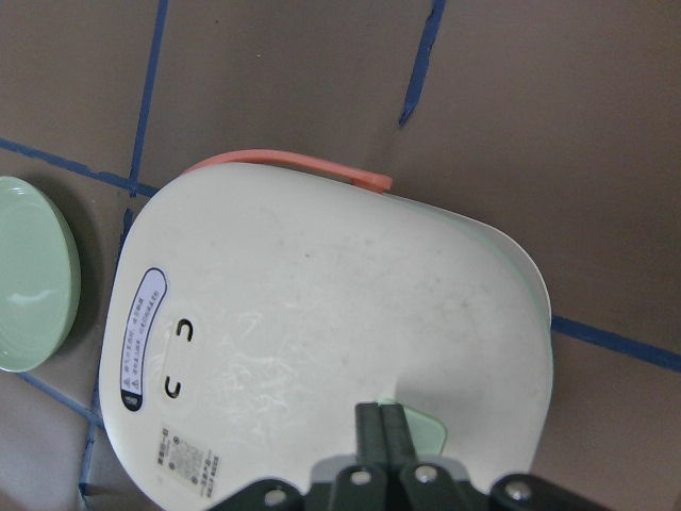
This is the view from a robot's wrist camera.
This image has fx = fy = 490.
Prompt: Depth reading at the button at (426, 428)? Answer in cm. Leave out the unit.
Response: 16.0

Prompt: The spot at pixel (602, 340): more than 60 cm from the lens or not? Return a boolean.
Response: false

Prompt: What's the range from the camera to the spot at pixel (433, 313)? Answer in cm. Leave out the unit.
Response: 15.9

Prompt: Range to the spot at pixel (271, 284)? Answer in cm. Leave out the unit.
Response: 18.1

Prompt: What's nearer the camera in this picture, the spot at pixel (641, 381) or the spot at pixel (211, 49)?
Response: spot at pixel (641, 381)

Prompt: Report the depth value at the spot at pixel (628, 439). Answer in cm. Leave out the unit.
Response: 30.1

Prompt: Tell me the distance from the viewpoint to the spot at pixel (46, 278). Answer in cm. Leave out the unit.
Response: 51.4

